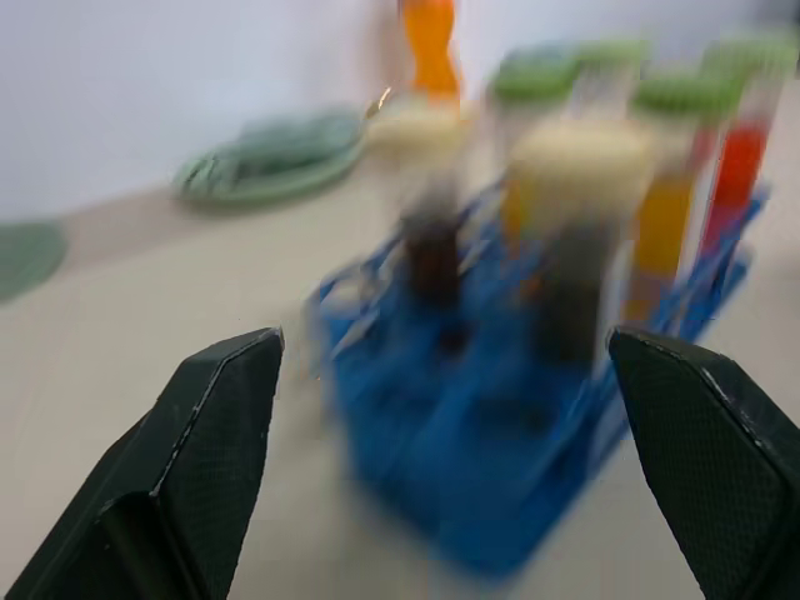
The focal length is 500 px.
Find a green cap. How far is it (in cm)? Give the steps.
Position in the image: (679, 94)
Opposite edges: (636, 90), (739, 97)
Size in the image = √((739 - 636)² + (97 - 90)²) = 103 px
True size ≈ 3.3 cm
Depth = focal length · true size / size in the image = 500 · 3.3 / 103 = 16.0 cm
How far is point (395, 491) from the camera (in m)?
0.17
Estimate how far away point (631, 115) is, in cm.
17.5
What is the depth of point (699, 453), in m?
0.07
